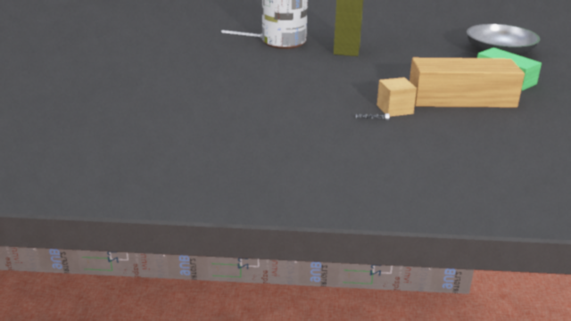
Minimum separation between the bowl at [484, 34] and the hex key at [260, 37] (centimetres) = 24.3 cm
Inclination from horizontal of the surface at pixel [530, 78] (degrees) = 90 deg
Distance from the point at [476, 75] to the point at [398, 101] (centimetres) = 8.2 cm
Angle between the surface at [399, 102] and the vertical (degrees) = 0 deg
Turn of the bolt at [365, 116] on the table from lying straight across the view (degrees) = 0 deg
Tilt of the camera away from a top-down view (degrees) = 60 deg
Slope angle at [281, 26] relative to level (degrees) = 90 deg
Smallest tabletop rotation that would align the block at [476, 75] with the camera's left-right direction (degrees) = 1 deg
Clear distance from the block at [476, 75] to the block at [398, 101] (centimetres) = 0.9 cm
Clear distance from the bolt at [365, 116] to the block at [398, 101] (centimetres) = 0.4 cm
